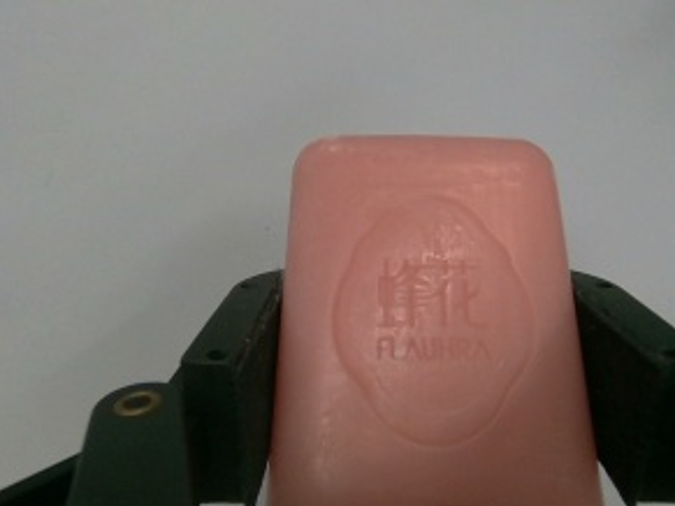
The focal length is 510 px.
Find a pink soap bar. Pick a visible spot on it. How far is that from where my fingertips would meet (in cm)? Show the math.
Where the fingertips would meet: at (409, 312), depth ≈ 11.4 cm
Pink soap bar: at (432, 449), depth ≈ 6.8 cm
Forward = object depth - fingertip depth = 6.8 - 11.4 = -4.6 cm
Right of the fingertips ≈ -0.1 cm
Down from the fingertips ≈ 1.6 cm
Distance = sqrt(forward^2 + right^2 + down^2) = sqrt((-4.6)^2 + (-0.1)^2 + 1.6^2) = 4.9 cm
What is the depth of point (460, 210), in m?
0.078
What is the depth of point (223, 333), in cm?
7.2
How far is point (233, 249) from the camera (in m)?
0.167
